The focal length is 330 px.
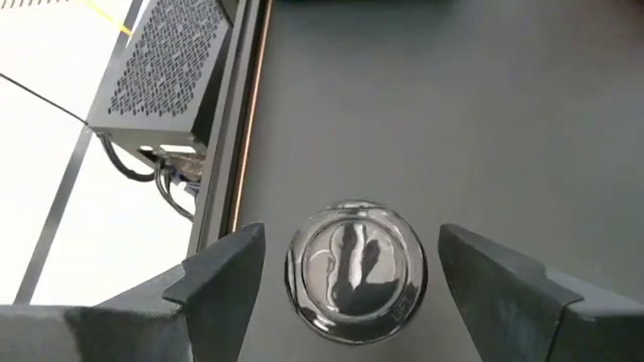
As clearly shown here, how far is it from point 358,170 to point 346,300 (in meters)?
0.138

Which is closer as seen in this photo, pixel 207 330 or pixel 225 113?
pixel 207 330

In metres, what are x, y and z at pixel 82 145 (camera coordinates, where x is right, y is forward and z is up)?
(-1.071, 1.424, 0.172)

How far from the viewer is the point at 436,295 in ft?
0.609

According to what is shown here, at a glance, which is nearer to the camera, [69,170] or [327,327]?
[327,327]

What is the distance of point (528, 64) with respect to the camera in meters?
0.233

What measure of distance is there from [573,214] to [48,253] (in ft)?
5.353

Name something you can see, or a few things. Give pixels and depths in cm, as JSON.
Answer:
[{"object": "shiny dark-lidded spice jar", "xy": [351, 266], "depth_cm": 9.4}]

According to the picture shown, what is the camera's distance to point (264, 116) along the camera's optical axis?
9.95 inches

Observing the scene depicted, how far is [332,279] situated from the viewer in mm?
95

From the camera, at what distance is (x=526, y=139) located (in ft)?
0.697

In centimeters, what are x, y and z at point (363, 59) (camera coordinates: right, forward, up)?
(3.1, 25.9, 9.9)

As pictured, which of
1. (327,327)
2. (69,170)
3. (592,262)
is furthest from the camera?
(69,170)

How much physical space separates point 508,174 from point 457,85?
0.246 ft

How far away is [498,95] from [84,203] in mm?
1549

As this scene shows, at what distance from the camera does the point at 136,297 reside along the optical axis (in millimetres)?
61

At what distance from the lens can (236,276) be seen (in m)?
0.081

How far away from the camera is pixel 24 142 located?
4.940 feet
